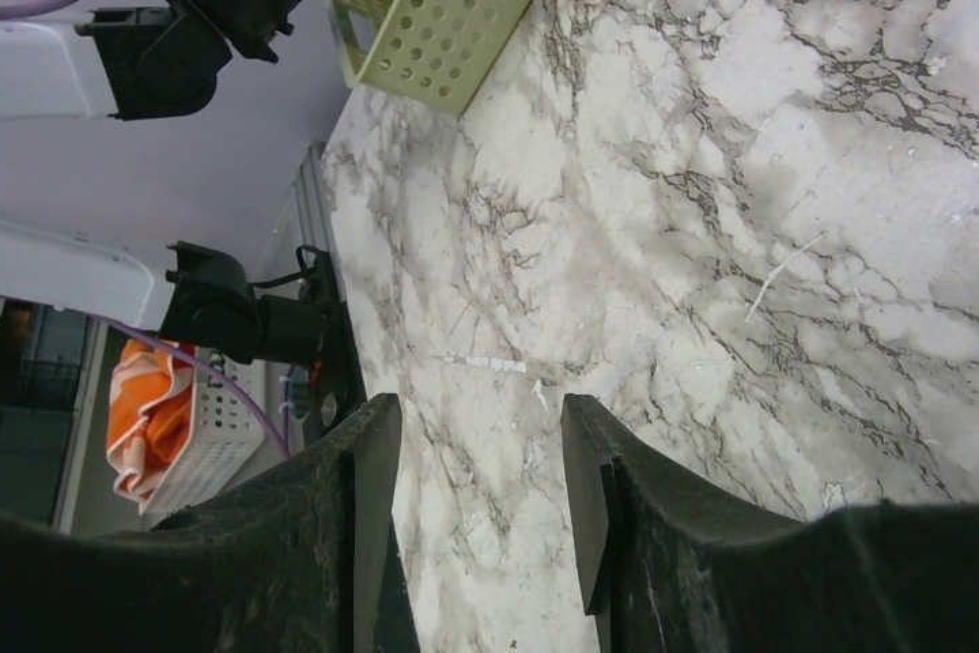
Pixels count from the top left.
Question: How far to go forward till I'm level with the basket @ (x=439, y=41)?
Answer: 12 in

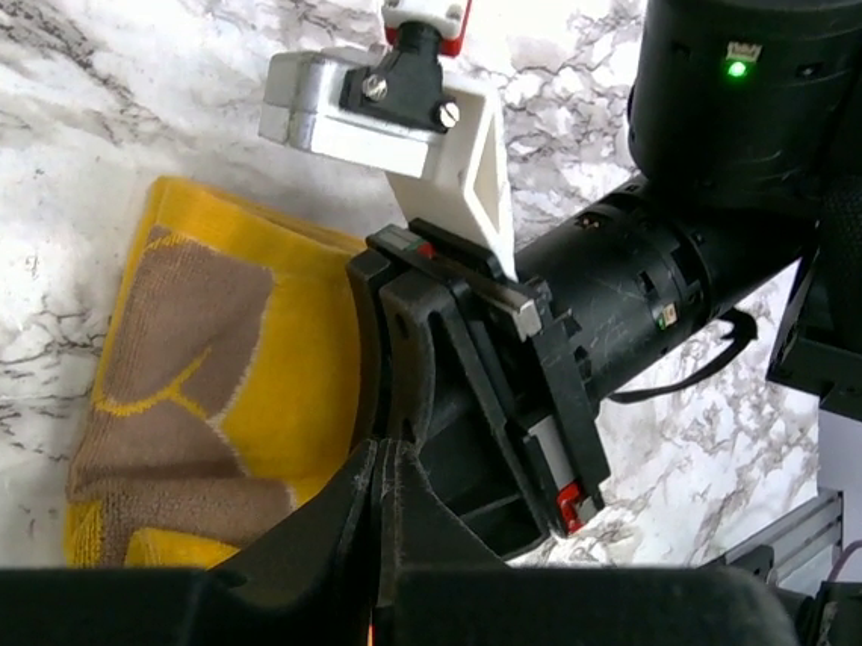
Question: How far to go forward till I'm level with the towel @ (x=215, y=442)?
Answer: 2 in

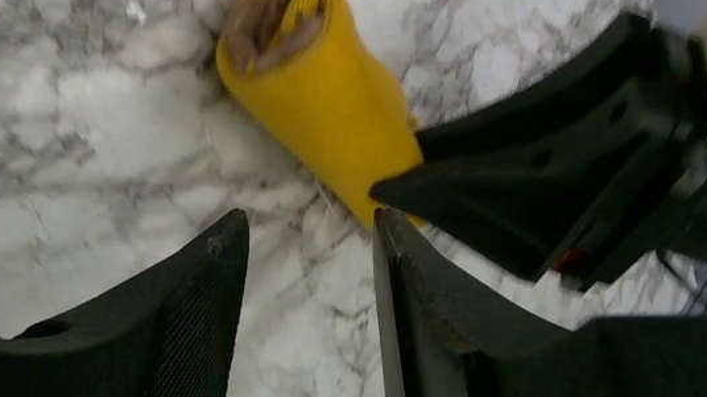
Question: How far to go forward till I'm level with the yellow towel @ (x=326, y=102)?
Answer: 3 in

